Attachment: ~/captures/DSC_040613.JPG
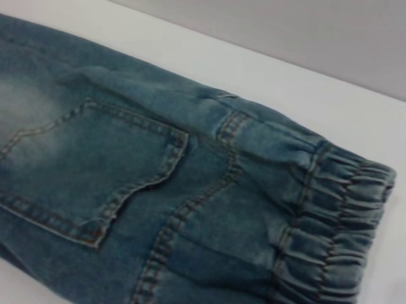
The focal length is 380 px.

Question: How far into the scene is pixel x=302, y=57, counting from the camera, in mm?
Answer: 346 millimeters

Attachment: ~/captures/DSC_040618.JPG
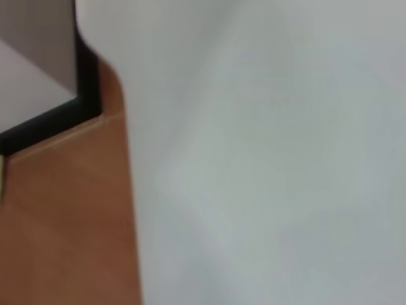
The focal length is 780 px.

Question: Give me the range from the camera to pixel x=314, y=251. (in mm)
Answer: 292 millimeters

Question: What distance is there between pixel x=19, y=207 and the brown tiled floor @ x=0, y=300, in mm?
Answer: 164 millimeters

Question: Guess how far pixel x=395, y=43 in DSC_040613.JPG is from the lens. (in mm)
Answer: 294 millimeters

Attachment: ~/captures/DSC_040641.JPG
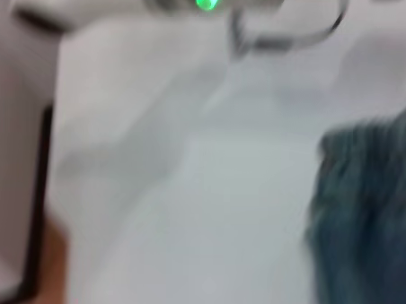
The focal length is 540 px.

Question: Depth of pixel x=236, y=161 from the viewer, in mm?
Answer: 422 millimeters

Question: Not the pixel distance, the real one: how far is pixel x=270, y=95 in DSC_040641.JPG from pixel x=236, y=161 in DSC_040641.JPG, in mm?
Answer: 75 millimeters

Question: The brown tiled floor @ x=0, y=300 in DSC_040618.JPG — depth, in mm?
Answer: 1335 millimeters

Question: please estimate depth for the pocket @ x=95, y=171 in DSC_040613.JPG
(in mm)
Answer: 308 millimeters

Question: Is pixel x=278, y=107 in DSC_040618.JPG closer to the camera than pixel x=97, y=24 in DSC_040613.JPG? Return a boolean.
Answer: True

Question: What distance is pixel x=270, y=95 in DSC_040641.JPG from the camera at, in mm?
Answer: 461 millimeters

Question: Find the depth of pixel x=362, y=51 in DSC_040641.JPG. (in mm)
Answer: 457 millimeters

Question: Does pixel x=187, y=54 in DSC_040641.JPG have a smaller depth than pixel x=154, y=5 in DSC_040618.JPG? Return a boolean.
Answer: False

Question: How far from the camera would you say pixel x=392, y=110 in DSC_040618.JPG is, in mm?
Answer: 297 millimeters

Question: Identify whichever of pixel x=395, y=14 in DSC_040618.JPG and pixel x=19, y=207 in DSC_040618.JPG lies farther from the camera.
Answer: Pixel x=19, y=207 in DSC_040618.JPG

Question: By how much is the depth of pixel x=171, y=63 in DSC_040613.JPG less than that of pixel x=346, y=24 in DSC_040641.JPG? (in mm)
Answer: 119 millimeters

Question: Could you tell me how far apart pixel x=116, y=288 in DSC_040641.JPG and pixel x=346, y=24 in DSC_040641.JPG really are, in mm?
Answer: 300 millimeters

